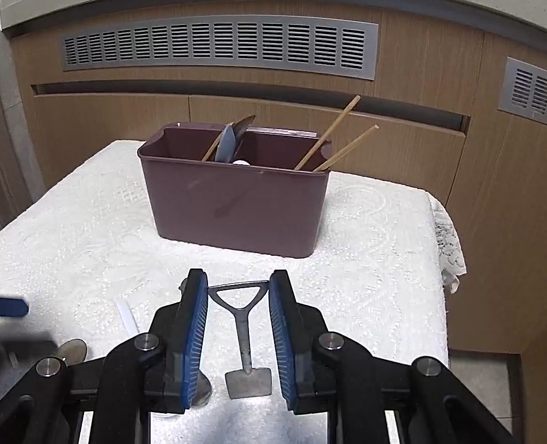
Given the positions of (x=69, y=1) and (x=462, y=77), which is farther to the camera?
(x=69, y=1)

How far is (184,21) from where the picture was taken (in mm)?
413

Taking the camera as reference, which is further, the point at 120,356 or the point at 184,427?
the point at 184,427

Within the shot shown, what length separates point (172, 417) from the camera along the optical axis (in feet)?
0.656

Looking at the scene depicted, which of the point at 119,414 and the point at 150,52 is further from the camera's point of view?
the point at 150,52

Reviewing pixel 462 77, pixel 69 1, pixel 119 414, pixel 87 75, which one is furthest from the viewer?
pixel 87 75

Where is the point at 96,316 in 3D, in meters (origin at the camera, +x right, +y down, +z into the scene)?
(-0.160, 0.091, 0.263)

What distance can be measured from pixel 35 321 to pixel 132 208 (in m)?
0.198

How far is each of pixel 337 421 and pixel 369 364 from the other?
2.0 centimetres

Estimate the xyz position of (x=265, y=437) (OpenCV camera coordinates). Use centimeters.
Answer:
(-0.1, 15.2, 19.4)

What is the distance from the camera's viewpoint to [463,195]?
0.456 metres

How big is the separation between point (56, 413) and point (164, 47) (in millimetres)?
524

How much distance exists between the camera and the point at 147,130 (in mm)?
547

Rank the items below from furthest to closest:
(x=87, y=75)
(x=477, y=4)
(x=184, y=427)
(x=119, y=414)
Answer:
(x=87, y=75), (x=477, y=4), (x=184, y=427), (x=119, y=414)

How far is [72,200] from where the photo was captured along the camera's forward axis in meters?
0.400

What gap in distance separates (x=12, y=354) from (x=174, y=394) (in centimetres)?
16.0

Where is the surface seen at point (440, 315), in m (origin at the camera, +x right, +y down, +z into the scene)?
(0.164, 0.092, 0.282)

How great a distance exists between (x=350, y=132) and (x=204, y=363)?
0.364m

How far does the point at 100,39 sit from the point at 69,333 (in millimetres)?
496

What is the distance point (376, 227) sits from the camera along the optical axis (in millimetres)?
384

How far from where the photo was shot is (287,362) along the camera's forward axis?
82 mm

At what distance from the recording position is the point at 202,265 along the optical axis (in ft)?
1.074

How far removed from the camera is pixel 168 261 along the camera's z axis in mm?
328
